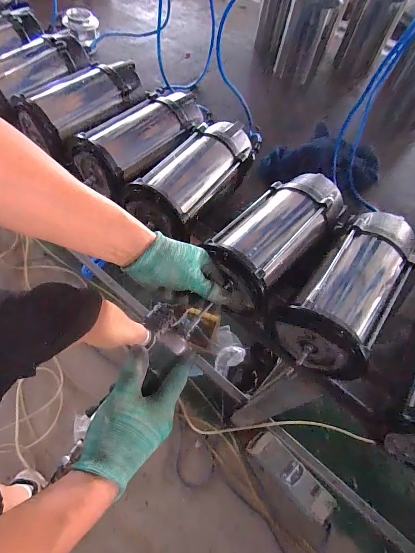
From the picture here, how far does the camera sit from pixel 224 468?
105.3 centimetres

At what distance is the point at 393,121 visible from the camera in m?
0.89

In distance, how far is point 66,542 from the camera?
0.22 m

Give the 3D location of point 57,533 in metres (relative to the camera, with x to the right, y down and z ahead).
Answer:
(-0.124, 0.213, 0.221)

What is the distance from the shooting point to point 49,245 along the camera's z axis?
4.781ft

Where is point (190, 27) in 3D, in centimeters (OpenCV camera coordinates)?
(-6.6, -82.4, 108.1)

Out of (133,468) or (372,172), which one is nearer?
(133,468)

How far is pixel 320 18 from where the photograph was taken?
85.5cm

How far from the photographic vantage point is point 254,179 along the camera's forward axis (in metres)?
0.71

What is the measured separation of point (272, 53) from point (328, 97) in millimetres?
218

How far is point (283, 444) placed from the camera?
3.401 feet

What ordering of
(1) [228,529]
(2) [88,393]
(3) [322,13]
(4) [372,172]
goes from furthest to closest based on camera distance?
(2) [88,393] > (1) [228,529] > (3) [322,13] > (4) [372,172]

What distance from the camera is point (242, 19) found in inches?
43.45

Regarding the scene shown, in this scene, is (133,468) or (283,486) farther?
(283,486)

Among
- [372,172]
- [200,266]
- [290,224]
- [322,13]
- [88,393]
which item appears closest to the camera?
[200,266]

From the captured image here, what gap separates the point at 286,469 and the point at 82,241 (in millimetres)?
1026

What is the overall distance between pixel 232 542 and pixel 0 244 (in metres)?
1.67

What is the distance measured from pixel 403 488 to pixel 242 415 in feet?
2.37

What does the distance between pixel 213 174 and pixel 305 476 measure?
100.5 centimetres

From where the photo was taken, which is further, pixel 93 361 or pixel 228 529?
pixel 93 361

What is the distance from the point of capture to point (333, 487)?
3.096 ft

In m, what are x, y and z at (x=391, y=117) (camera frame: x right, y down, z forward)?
(0.488, -0.420, 0.886)

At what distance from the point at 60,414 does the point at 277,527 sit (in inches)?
34.75
